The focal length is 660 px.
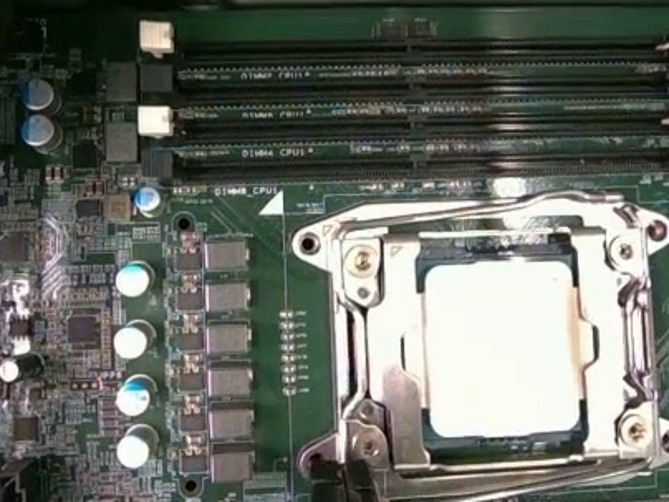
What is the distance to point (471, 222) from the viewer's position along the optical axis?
0.561ft

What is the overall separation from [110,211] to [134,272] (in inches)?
0.73

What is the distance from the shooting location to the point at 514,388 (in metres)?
0.167

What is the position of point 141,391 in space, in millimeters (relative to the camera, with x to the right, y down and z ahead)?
(-46, 34, 157)

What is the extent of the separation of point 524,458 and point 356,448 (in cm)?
4.3

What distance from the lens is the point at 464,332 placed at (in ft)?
0.544

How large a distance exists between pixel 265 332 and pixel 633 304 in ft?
0.311

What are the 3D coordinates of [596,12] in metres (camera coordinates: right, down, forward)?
(0.071, -0.065, 0.177)

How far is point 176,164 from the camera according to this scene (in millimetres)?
149

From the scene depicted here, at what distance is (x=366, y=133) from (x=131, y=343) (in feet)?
0.260

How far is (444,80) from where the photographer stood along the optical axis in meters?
0.172

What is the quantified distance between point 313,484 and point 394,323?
0.043 metres

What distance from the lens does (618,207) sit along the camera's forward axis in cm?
17.6

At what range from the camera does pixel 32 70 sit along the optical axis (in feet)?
0.532

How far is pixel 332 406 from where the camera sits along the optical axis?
0.557 feet

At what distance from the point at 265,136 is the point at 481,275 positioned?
0.213 ft

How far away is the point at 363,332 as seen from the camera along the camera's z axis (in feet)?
0.544

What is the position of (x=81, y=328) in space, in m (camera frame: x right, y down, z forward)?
(-0.064, 0.020, 0.163)
